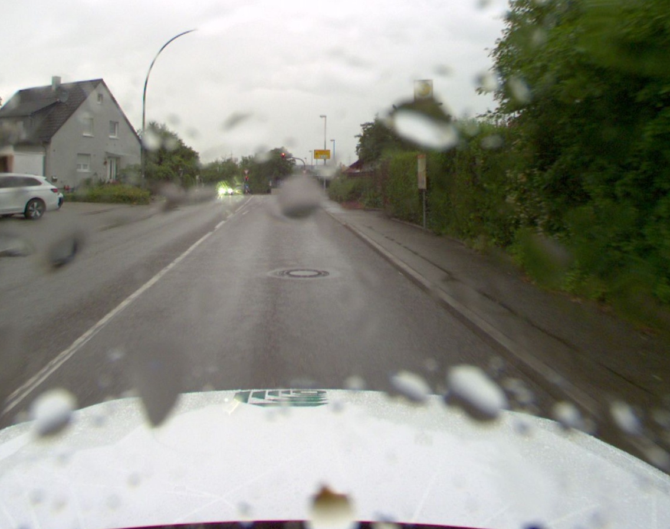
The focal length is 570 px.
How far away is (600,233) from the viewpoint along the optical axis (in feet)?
21.1

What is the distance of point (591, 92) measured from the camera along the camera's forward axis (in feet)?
17.4

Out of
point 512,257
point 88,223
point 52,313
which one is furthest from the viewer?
point 88,223

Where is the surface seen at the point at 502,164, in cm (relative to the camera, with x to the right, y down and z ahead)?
(259, -162, 931)

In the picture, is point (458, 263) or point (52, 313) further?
point (458, 263)

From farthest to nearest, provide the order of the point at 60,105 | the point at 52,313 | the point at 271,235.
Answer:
the point at 60,105
the point at 271,235
the point at 52,313

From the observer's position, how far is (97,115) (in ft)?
130

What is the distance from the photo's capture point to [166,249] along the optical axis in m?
12.0

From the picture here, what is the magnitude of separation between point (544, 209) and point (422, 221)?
21.9ft

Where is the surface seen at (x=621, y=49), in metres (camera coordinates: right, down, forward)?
(2.54, -1.94, 5.23)

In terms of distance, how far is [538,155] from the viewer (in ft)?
26.6

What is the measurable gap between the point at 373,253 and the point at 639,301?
19.2 feet

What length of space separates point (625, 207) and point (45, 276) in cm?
796

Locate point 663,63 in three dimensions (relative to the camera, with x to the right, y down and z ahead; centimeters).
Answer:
(271, -168, 491)

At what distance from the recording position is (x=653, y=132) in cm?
555

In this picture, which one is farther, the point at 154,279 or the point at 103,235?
the point at 103,235

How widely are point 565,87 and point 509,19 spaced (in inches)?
106

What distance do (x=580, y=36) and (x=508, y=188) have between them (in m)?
3.96

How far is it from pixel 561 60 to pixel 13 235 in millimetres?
13379

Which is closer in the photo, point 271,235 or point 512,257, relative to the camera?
point 512,257

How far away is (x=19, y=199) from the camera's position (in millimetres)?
16806

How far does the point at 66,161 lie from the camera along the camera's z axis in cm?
3780

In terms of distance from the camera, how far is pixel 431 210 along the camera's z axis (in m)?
14.0
